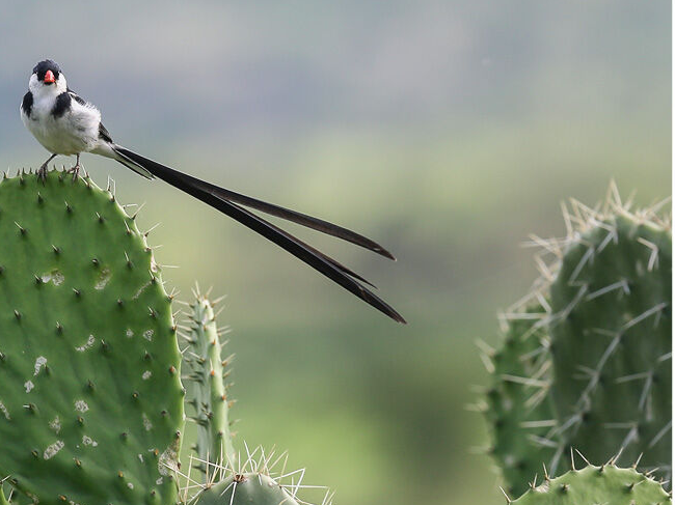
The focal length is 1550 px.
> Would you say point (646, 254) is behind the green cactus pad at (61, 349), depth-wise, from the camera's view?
yes
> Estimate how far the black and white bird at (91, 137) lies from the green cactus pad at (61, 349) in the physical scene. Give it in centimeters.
Straight line: 17.0 cm.
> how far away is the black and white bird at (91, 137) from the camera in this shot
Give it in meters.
The depth is 0.960 m.
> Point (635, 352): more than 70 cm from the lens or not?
yes
